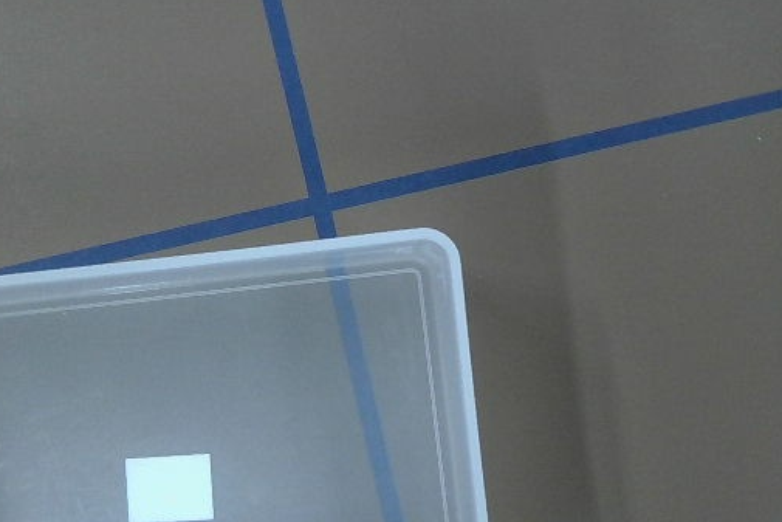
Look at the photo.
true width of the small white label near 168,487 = 4 cm.
